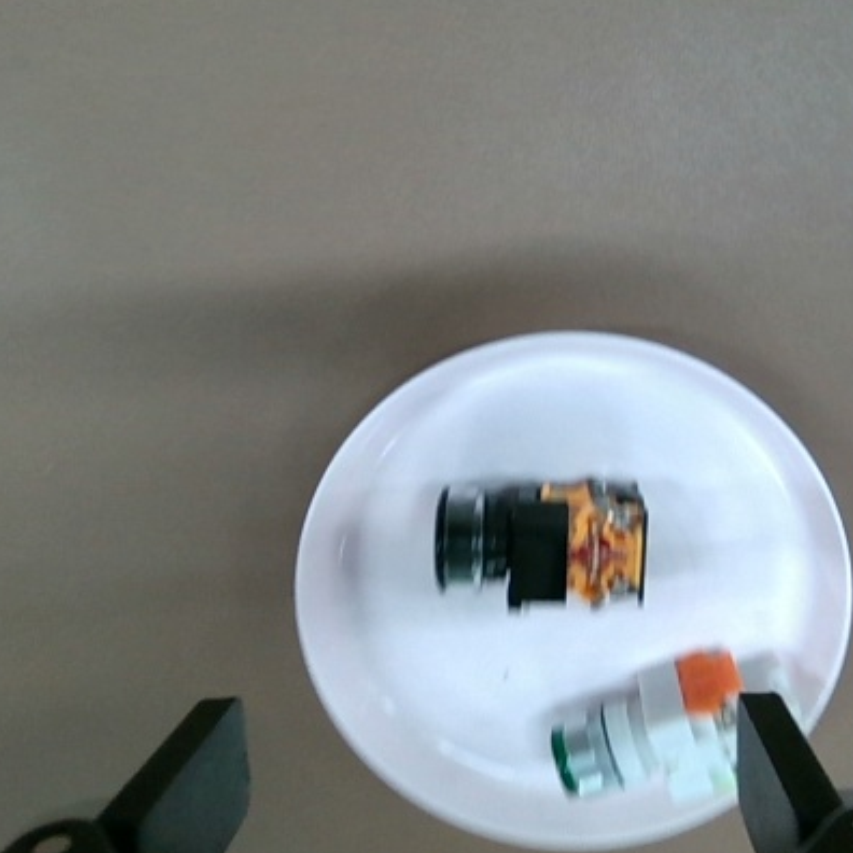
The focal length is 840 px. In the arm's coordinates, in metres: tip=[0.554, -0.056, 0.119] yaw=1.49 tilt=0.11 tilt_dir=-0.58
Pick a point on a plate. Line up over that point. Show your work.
Plate: at (446, 688)
Where the gripper would land: (523, 534)
Offset right in the image ≈ -0.031 m
Offset up in the image ≈ -0.070 m
Image right, in the arm's axes = (cos(yaw), sin(yaw)) = (cos(1.49), sin(1.49)) = (0.081, 0.997)
Image up, in the arm's axes = (-sin(yaw), cos(yaw)) = (-0.997, 0.081)
Move = offset right × image right + offset up × image up = -0.031 × (0.081, 0.997) + (-0.070) × (-0.997, 0.081) = (0.067, -0.037) m
Goal = tip + move = (0.554, -0.056) + (0.067, -0.037) = (0.621, -0.093) m
Distance to move = √(0.067² + (-0.037)²) = 0.077 m
Lined up already (within 0.02 m)? 0.077 ≥ 0.02, so no
